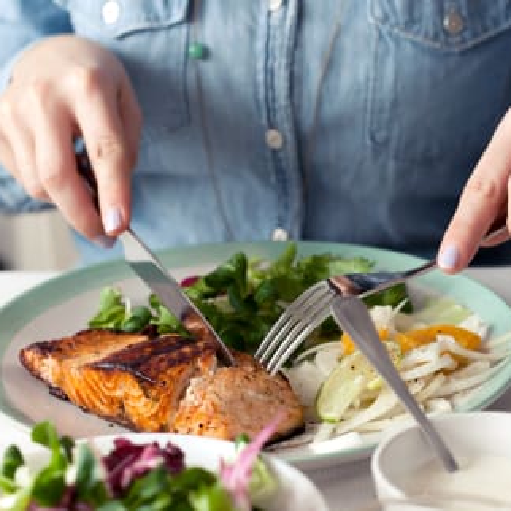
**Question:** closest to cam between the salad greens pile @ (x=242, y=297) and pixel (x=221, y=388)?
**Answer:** pixel (x=221, y=388)

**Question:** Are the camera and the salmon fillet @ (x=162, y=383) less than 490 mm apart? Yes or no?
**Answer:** No.

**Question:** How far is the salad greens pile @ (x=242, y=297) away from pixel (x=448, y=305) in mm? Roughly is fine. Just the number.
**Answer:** 105

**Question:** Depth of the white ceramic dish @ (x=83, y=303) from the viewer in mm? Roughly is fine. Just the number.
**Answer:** 877

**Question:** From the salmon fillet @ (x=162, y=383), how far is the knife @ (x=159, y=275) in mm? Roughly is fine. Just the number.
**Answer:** 87

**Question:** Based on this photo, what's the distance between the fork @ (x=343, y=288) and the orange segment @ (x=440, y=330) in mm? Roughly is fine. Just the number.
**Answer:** 62

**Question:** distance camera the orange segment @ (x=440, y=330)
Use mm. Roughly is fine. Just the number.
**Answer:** 809

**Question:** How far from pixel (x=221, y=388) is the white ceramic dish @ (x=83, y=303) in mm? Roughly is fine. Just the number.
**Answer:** 164

